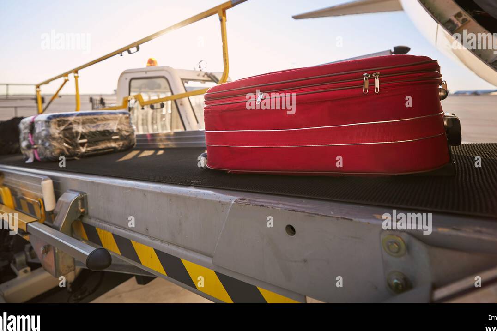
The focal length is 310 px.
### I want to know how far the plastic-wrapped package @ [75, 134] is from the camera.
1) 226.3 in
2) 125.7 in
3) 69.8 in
3

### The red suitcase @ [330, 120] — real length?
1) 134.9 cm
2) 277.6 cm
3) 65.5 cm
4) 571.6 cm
3

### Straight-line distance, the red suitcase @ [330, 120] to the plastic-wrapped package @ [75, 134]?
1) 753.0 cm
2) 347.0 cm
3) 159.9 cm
3

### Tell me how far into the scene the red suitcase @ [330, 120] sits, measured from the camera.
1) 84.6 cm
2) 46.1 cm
1

